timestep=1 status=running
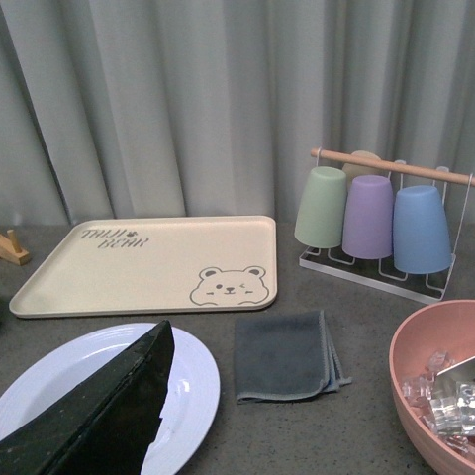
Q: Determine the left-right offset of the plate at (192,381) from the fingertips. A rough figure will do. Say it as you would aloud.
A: twelve centimetres left
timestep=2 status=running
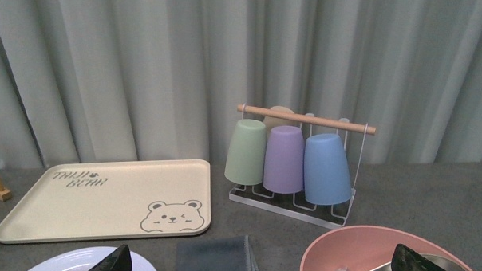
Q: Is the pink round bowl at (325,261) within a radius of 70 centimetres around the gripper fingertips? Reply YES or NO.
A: YES
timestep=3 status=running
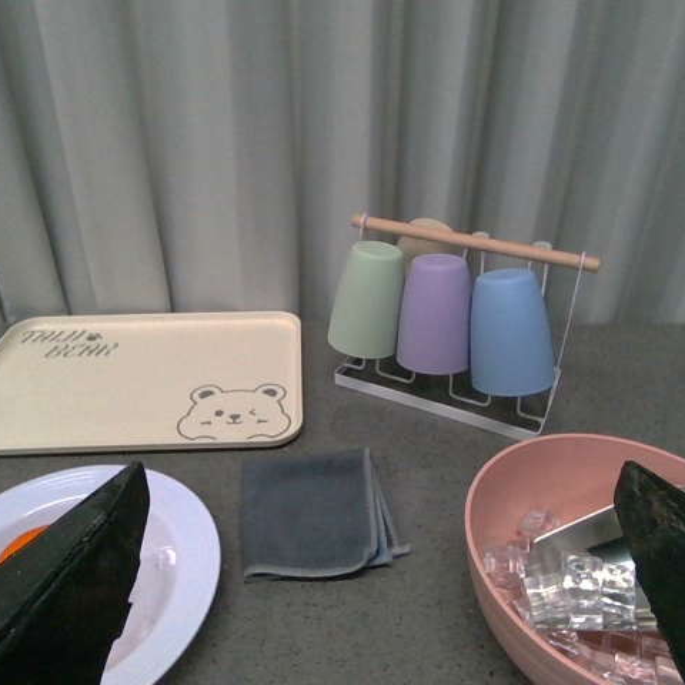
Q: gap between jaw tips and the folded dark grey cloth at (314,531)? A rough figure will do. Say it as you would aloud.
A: thirty-eight centimetres
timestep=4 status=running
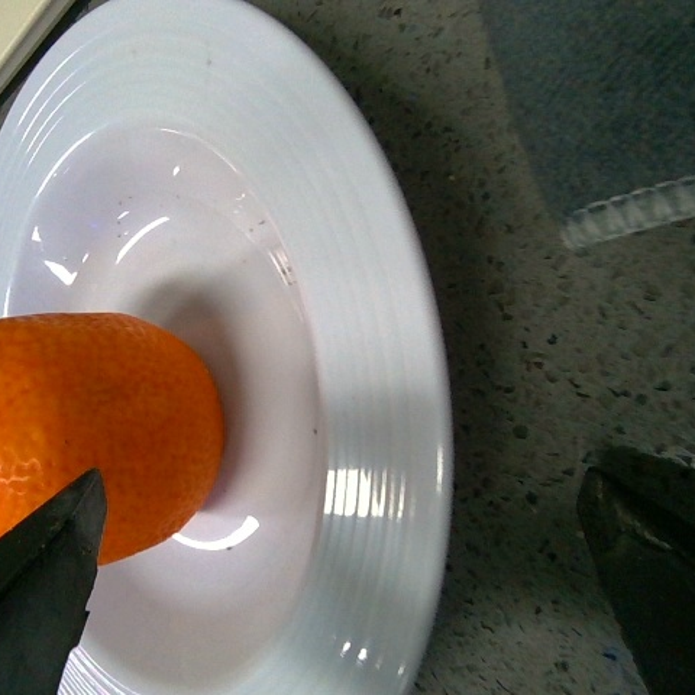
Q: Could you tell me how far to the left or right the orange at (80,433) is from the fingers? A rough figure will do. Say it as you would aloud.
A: five centimetres left
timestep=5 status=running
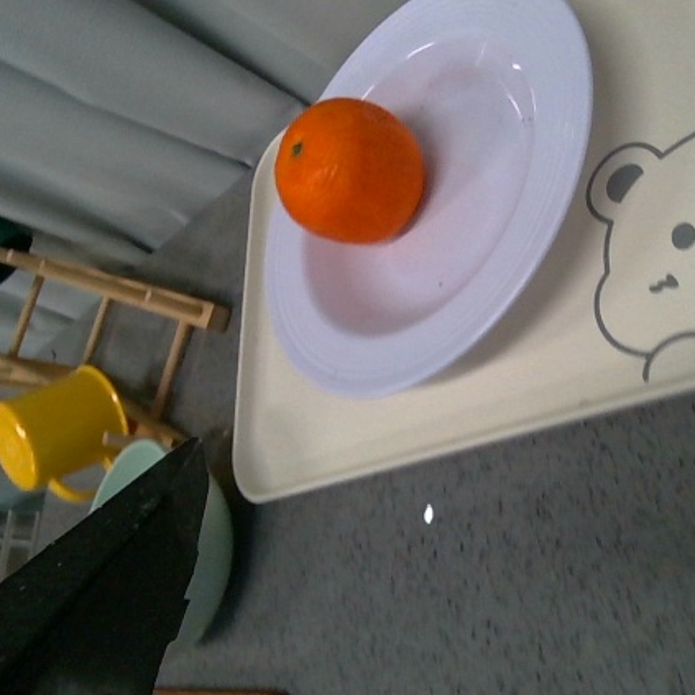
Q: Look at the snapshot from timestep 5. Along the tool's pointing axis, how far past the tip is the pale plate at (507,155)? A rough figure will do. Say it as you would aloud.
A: twenty-four centimetres
